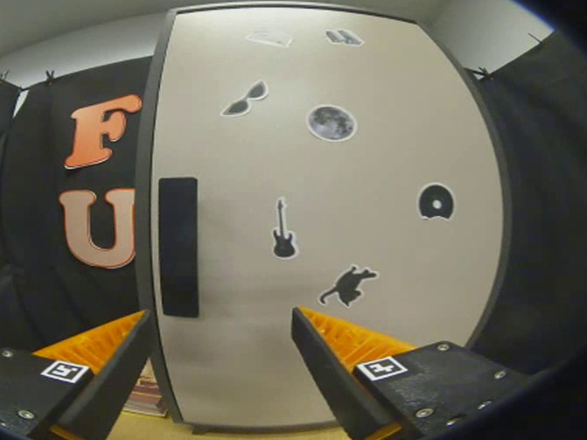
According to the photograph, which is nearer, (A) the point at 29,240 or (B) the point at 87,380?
(B) the point at 87,380

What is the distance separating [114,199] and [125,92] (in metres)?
0.353

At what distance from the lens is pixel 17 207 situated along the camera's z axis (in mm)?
483

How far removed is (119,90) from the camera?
1.730 ft

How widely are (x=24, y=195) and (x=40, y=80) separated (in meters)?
0.511

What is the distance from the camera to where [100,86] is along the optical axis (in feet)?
1.629

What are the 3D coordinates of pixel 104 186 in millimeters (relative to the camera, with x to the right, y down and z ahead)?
(-487, -103, 561)

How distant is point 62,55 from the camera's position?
0.476m

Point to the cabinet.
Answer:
[324,234]

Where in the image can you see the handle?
(178, 247)

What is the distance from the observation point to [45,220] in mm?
555

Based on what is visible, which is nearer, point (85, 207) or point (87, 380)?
point (87, 380)

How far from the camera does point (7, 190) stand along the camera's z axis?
0.451 m

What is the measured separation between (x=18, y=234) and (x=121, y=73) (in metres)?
0.688

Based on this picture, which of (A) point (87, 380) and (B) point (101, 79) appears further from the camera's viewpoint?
(B) point (101, 79)

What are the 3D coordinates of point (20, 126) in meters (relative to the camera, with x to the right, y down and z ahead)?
(-0.875, -0.384, 0.448)

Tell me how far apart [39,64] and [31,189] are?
600mm

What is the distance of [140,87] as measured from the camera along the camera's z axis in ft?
1.826

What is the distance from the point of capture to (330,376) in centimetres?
8.9
